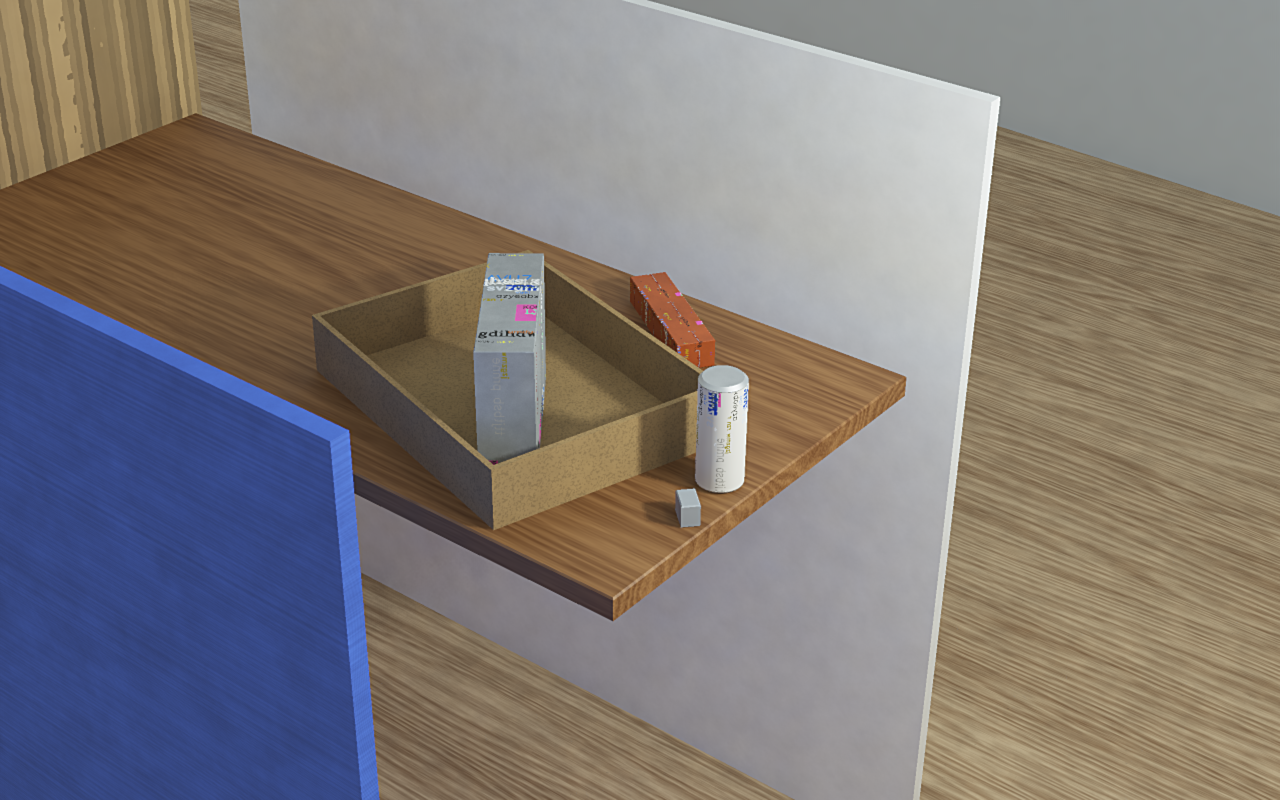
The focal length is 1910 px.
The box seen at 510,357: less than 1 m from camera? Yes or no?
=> No.
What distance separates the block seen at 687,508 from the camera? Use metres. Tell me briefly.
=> 1.98 m or so.
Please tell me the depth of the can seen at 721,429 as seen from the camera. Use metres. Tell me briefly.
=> 2.00 m from the camera.
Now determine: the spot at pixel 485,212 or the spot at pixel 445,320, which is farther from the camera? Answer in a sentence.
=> That would be the spot at pixel 485,212.
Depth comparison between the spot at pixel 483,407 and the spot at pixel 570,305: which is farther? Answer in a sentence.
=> The spot at pixel 570,305 is the more distant one.
